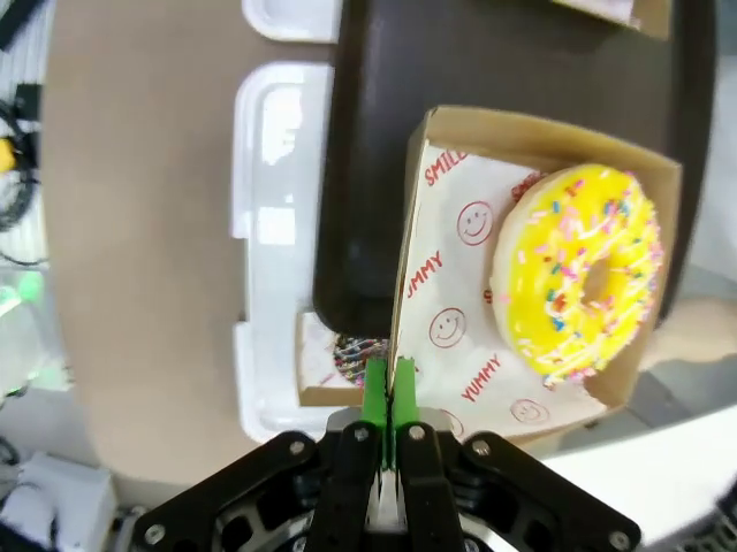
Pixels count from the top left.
### Depth reading at the spot at pixel [405, 476] (cm)? Just the number.
8.8

### is the spot at pixel [415, 442] behind the spot at pixel [366, 278] depth-wise
no

### Find the distance between the spot at pixel [485, 393] and the camera. (Unit: cm) Just the number.
16.9

### how far away is the spot at pixel [405, 476] from the spot at pixel [463, 327]
(Unit: cm) Just the number.
8.6

### how about the spot at pixel [122, 169], is it farther than 31cm from the camera
yes

### What depth would a depth sensor at the camera report for the spot at pixel [157, 442] (cm)? Just the number.
52.2

### How far apart are the spot at pixel [122, 169] and the spot at pixel [485, 393] in real space, point to point (cm)? Just the number.
42.9

